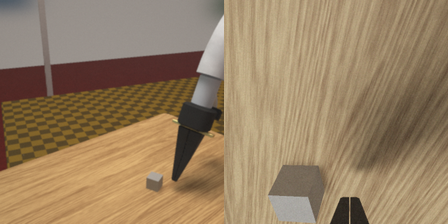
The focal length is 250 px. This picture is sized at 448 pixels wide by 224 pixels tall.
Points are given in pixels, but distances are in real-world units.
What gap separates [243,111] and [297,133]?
3.7 cm

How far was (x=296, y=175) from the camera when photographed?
17.5cm

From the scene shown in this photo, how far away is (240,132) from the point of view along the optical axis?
6.91 inches

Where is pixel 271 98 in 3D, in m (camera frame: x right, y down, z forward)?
(-0.039, -0.008, 0.155)

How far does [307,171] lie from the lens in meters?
0.18

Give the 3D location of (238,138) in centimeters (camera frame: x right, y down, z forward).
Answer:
(-6.8, 1.8, 17.9)

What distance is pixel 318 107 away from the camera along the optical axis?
0.15 meters

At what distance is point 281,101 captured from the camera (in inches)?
6.08

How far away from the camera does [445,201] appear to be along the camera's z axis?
6.97 inches

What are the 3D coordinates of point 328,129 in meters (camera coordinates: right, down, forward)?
(-0.005, 0.011, 0.160)

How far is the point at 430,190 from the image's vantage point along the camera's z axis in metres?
0.17

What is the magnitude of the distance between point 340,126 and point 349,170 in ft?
0.13

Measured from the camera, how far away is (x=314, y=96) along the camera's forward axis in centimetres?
14.8

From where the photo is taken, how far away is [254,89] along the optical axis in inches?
6.03
